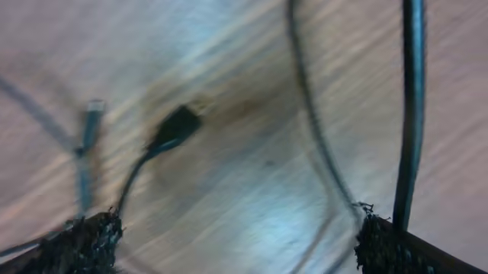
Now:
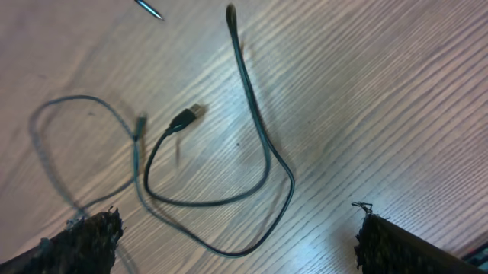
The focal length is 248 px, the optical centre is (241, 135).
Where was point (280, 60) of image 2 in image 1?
[360, 26]
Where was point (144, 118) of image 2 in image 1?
[97, 112]
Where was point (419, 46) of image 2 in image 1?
out of view
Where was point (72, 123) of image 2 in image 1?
out of view
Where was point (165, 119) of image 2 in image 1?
[141, 116]
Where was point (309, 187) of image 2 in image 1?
hidden
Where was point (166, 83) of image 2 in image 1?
[142, 46]
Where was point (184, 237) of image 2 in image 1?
out of view
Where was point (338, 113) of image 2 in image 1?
[428, 123]
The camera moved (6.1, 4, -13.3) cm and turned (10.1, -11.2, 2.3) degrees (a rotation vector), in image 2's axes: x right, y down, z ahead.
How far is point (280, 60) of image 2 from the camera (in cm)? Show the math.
Match in image 1: (360, 26)
Lens distortion: small
Without the rotation = (360, 26) rotated by (-10.1, 11.2, -2.3) degrees = (412, 60)
Shift in x = 412 - 280 = 132 px
Pixels from centre = 412 - 241 = 171 px
Depth = (focal length * move right - pixels from centre * move ahead) / shift = (248 * 6.1 - 171 * (-13.3)) / 132 = (1512.8 - (-2274.3)) / 132 = 3787.1 / 132 = 28.7 cm
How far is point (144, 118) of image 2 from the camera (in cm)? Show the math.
Match in image 1: (97, 112)
Lens distortion: small
Without the rotation = (97, 112) rotated by (-10.1, 11.2, -2.3) degrees = (156, 160)
Shift in y = 160 - 118 = 42 px
Pixels from centre = 160 - 135 = 25 px
Depth = (focal length * move down - pixels from centre * move ahead) / shift = (248 * 4 - 25 * (-13.3)) / 42 = (992 - (-332.5)) / 42 = 1324.5 / 42 = 31.5 cm
